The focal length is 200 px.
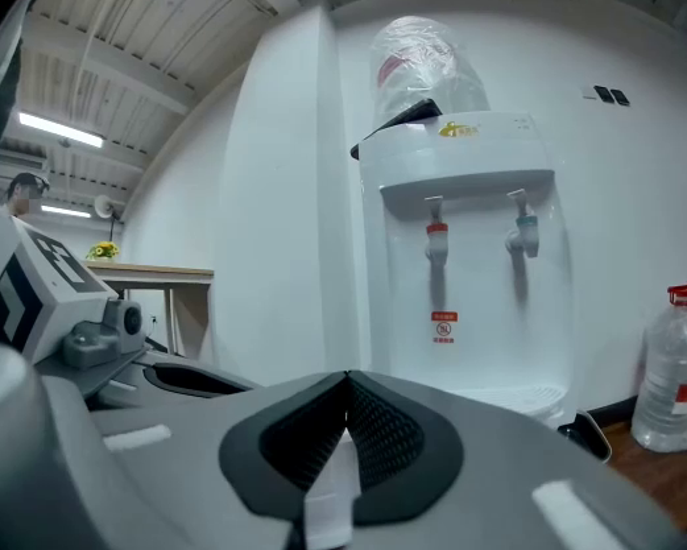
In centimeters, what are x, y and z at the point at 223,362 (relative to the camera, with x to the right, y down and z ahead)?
(-48.1, 34.6, 69.6)

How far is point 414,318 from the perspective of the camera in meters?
0.253

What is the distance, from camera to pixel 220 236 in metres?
0.724

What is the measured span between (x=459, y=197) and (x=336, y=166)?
0.538m

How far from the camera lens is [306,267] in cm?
53.3

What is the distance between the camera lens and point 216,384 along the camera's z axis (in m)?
0.114

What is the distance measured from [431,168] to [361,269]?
49.4 centimetres

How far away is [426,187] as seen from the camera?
0.233 metres

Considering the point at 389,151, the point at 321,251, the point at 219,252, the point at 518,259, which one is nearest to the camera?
the point at 518,259

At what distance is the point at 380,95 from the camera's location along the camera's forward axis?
13.31 inches

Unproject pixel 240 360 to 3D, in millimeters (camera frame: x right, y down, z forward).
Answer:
(-373, 308, 646)

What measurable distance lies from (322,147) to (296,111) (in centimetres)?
21.2

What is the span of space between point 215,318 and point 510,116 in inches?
39.44

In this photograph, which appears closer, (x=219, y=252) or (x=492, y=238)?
(x=492, y=238)

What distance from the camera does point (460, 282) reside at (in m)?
0.232

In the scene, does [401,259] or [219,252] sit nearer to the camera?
[401,259]

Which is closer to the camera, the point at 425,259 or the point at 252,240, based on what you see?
the point at 425,259

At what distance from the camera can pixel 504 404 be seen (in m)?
0.171

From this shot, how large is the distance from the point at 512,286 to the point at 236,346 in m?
0.792

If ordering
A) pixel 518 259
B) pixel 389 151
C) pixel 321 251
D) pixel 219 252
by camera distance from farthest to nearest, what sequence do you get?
1. pixel 219 252
2. pixel 321 251
3. pixel 389 151
4. pixel 518 259

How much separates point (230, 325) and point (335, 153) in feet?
2.414

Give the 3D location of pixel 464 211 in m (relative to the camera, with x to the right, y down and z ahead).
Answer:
(0.161, -0.085, 0.232)

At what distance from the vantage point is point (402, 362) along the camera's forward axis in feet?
0.817
